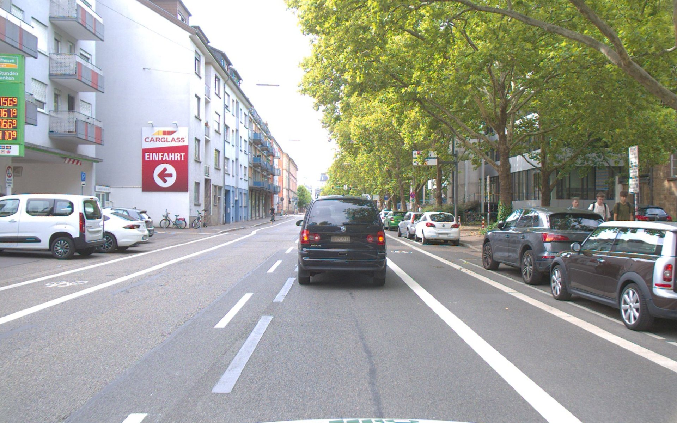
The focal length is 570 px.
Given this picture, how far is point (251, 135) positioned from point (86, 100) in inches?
1410

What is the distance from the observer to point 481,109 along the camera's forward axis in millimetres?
29962

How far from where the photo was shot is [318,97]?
29.9 m

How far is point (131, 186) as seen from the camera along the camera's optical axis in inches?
1468

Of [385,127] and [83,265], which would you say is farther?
[385,127]

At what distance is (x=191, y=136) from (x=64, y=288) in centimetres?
2781

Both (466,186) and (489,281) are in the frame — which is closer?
(489,281)

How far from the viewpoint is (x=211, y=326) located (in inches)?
283

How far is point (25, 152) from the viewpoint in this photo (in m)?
19.8

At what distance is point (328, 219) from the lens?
10808 mm

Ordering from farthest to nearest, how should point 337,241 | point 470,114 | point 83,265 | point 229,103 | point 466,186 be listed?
point 466,186
point 229,103
point 470,114
point 83,265
point 337,241

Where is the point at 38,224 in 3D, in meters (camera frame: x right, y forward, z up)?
(-8.98, 16.71, -0.45)

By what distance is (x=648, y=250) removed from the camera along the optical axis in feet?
25.3

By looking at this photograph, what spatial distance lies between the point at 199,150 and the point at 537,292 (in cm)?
3312

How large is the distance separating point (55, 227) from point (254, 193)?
5307 cm

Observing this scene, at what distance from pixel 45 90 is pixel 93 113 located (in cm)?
586

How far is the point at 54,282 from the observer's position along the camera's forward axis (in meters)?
12.1

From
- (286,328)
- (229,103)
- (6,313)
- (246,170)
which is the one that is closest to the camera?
(286,328)

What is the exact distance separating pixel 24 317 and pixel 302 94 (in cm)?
2543

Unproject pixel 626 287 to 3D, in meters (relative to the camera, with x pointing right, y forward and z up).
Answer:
(3.99, 8.05, -1.06)

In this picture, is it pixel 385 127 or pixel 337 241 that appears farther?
pixel 385 127

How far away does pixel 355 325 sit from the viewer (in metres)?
7.51

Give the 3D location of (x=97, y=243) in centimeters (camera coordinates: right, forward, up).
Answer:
(-752, 1739, -104)
